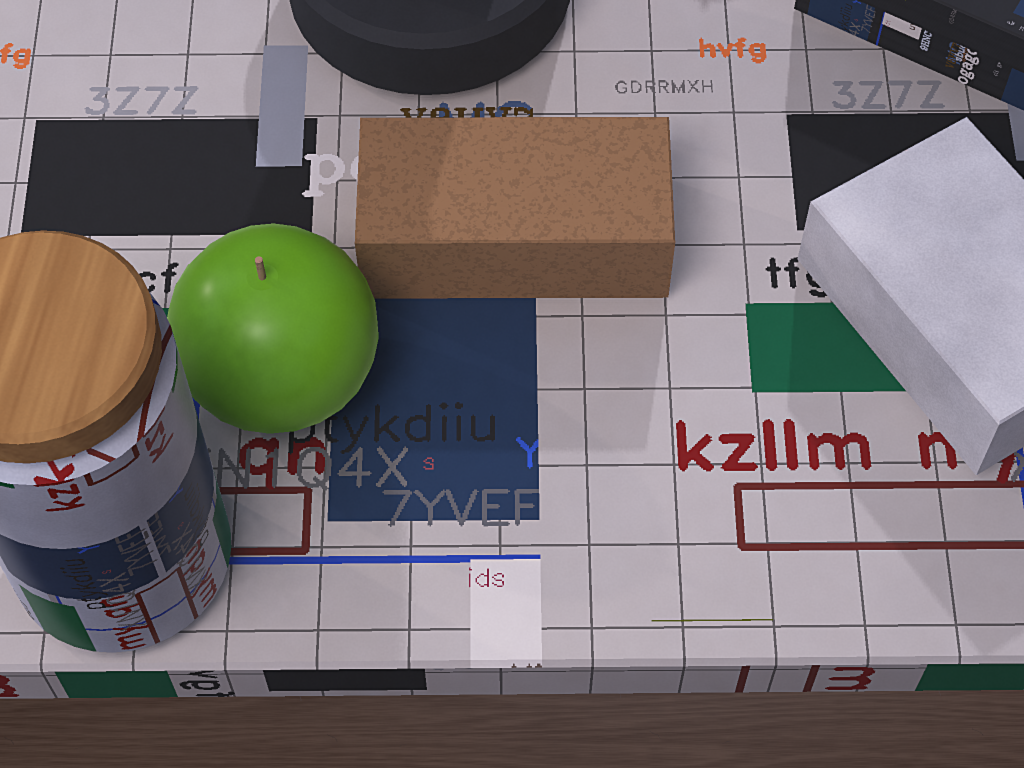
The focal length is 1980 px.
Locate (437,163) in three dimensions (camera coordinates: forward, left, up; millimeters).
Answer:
(689, 26, 77)

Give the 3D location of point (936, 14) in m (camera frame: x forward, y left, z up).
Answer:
(0.729, -0.156, 0.136)

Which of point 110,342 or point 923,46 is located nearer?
point 110,342

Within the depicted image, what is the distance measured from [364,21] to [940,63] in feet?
0.714

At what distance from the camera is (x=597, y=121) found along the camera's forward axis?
697 millimetres

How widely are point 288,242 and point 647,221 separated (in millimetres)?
124

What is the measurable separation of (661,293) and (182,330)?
0.172 meters

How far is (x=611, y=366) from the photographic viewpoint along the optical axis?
27.23 inches

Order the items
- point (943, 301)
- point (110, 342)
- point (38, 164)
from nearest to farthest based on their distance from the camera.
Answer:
point (110, 342) < point (943, 301) < point (38, 164)

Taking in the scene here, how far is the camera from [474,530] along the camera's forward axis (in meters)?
0.661

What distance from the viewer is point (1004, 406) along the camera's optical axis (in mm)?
640

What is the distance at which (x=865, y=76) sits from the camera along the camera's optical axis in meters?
0.754

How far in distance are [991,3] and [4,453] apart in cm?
40.1

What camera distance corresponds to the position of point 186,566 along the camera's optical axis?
1.998 ft

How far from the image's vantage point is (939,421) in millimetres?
674

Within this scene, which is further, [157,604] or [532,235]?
[532,235]

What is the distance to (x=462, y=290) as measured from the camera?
700 mm
